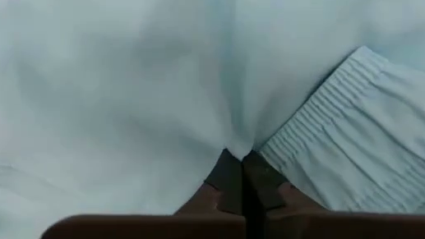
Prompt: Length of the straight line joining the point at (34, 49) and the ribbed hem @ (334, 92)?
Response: 12.0 cm

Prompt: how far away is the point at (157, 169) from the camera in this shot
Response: 11.6 cm

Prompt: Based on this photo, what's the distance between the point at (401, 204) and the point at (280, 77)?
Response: 6.5 cm

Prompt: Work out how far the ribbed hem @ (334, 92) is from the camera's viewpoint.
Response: 9.9 cm

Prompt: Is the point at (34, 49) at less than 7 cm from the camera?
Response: No

